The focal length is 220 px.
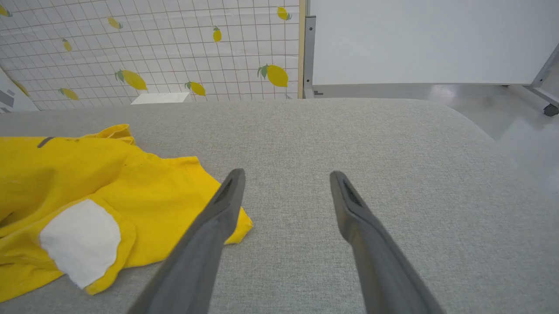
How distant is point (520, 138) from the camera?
0.839 meters

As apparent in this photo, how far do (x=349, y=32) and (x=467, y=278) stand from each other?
3.075 feet

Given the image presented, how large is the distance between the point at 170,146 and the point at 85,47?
842mm

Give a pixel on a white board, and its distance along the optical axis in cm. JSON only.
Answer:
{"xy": [415, 39], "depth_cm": 88.6}

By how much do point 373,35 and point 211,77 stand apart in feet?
2.248

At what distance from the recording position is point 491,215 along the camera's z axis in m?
0.225

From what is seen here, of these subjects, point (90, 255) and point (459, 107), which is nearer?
point (90, 255)

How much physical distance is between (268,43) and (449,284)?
30.78 inches

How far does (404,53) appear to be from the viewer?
926 millimetres

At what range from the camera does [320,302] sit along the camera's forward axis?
0.162m

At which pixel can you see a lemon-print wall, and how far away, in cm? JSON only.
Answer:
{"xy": [153, 52], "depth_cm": 77.6}

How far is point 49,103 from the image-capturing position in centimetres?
93.3

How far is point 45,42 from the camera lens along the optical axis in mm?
748

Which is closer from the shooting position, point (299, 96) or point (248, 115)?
point (248, 115)

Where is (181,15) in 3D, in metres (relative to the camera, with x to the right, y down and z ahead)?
(-0.324, -0.466, 0.692)

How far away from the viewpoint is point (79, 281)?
0.161m

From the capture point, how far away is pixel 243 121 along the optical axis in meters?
0.337

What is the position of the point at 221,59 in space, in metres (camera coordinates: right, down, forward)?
(-0.215, -0.358, 0.791)

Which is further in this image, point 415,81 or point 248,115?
point 415,81
